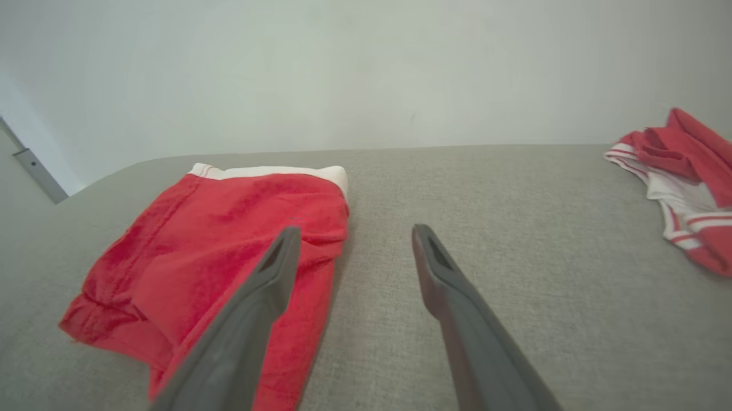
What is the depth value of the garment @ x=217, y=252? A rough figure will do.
The garment @ x=217, y=252 sits about 18 cm away.
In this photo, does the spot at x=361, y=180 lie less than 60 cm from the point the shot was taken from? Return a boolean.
true
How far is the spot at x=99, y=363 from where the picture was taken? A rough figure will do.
About 18 cm from the camera.
